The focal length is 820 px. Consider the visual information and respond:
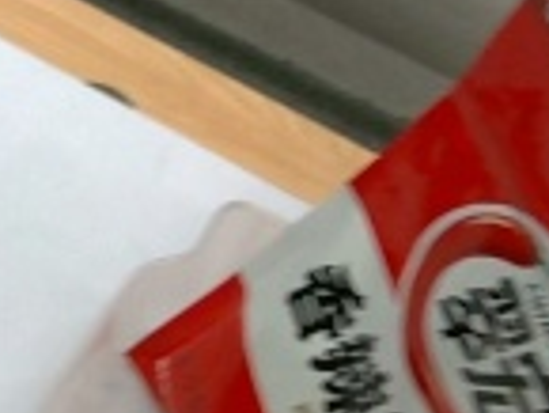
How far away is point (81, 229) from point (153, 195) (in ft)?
0.148

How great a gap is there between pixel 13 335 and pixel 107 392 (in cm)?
4.7

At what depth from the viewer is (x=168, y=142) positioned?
0.440 m

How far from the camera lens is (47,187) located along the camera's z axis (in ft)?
1.291

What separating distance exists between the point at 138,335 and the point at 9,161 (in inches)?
4.82

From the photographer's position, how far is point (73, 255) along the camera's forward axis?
373mm

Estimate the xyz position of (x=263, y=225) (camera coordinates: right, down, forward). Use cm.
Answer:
(-0.5, 0.7, 31.0)

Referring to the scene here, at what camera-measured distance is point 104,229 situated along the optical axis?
1.276ft

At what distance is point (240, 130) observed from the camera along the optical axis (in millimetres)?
495

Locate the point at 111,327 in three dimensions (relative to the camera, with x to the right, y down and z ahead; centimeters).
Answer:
(-7.2, 5.3, 35.6)

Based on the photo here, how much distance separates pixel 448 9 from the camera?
1.835 m

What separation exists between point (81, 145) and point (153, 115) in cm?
7.1

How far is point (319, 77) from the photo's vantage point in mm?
1542

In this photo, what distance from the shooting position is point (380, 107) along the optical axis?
1540mm

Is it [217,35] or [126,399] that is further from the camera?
[217,35]

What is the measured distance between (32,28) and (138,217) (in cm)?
16.8

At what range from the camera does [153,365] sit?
0.330 metres

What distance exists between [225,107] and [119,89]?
2.59 inches

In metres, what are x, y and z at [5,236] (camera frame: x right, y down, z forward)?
(-0.124, 0.014, 0.367)
